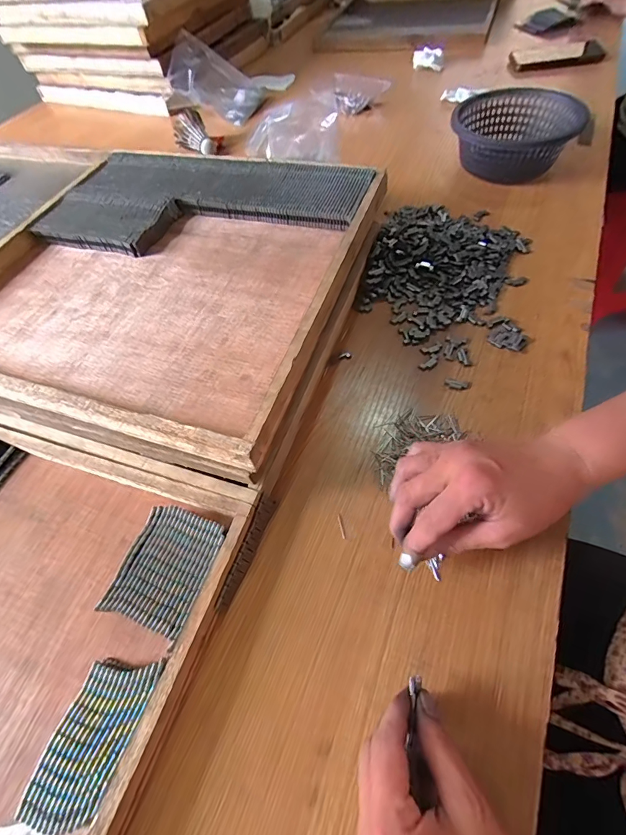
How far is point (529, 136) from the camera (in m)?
0.535
